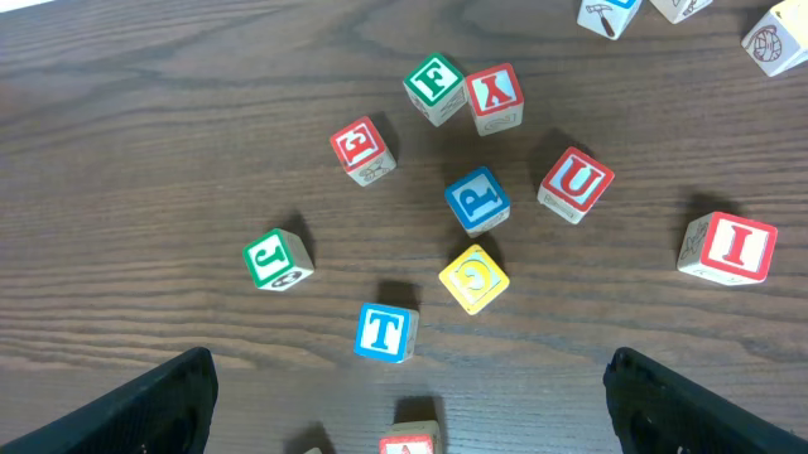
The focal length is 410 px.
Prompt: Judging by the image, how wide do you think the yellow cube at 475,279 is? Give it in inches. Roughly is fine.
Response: 1 inch

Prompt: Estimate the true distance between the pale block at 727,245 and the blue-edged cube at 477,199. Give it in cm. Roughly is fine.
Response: 13 centimetres

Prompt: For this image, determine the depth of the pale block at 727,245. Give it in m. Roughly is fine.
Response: 0.21 metres

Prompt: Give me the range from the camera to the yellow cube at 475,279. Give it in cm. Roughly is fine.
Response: 23 centimetres

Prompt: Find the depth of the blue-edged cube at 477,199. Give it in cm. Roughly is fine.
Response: 24 centimetres

